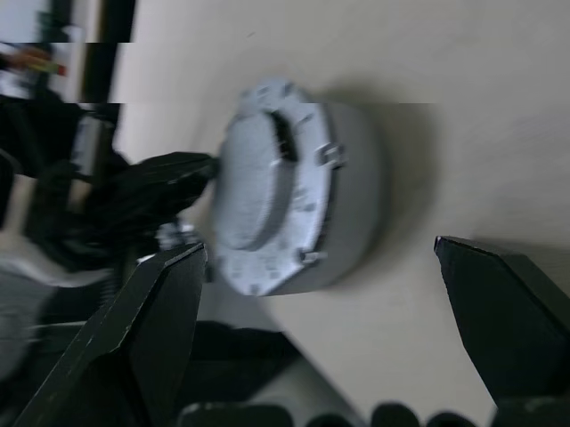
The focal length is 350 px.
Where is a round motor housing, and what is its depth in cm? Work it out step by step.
Position in the image: (299, 211)
Edges: (299, 89), (299, 291)
Apparent span = 291 - 89 = 202 px
True span: about 7.4 cm
Distance from the camera = focal length * true span / apparent span = 350 * 7.4 / 202 = 12.8 cm
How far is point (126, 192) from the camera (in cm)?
16.9
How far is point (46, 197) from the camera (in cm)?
16.5
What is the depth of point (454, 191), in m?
0.112
